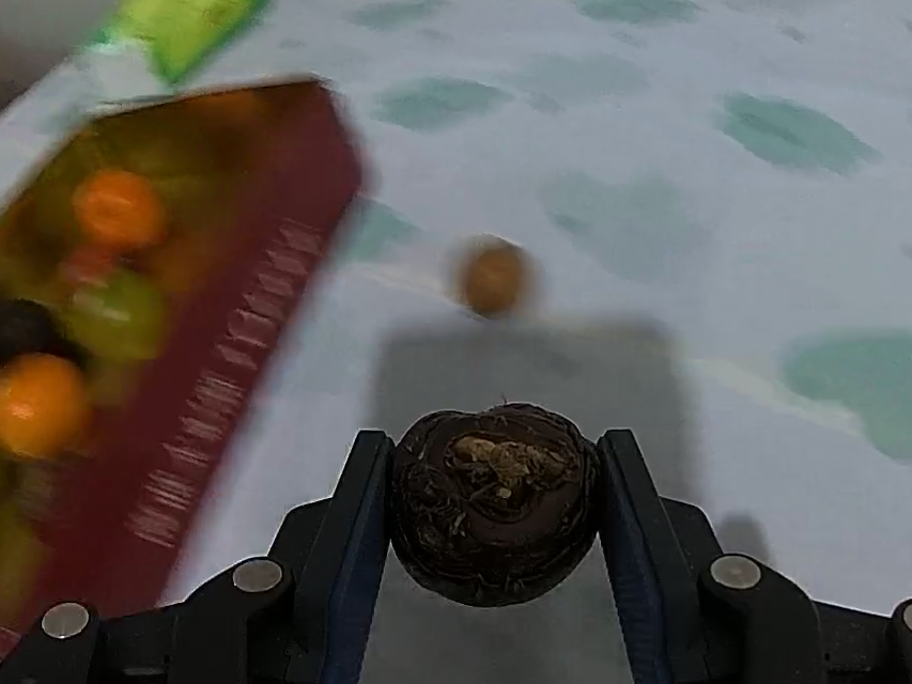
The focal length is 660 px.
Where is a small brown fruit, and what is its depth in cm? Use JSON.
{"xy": [495, 271], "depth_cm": 19.8}
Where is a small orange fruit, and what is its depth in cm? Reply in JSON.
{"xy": [121, 214], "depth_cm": 26.2}
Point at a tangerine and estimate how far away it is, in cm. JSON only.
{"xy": [37, 397], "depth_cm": 19.2}
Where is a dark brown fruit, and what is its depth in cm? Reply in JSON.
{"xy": [495, 498], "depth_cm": 9.9}
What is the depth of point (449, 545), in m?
0.10
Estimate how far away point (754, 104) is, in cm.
25.8
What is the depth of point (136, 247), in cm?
27.1
